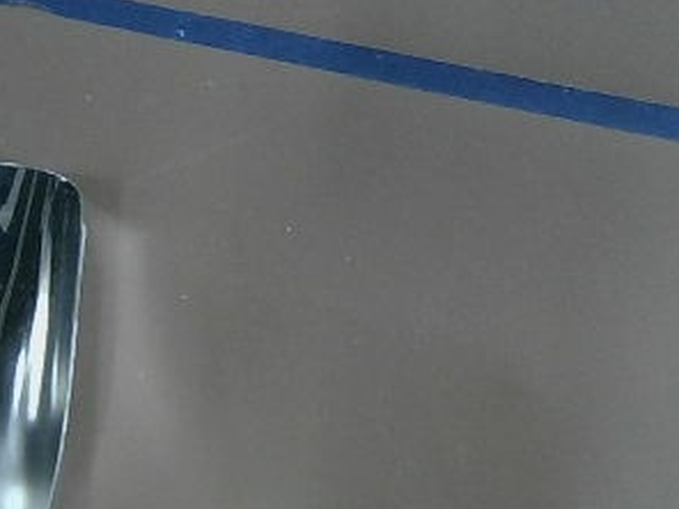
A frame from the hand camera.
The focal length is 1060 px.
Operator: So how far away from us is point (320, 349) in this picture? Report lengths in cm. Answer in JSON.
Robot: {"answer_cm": 34.6}
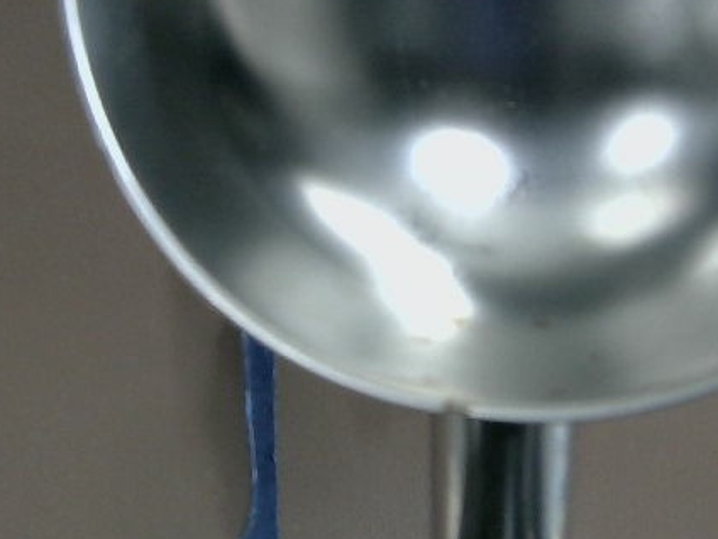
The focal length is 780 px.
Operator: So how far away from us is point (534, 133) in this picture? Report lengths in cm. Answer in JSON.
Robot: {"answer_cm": 12.0}
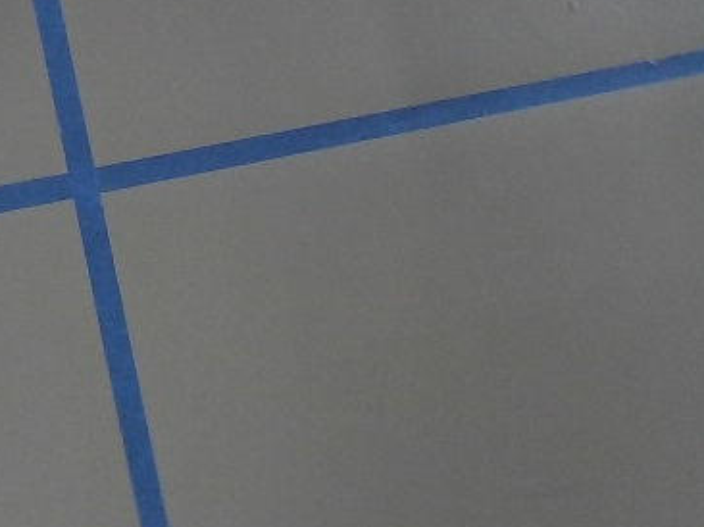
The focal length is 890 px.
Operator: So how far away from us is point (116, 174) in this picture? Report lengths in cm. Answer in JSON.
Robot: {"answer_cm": 35.5}
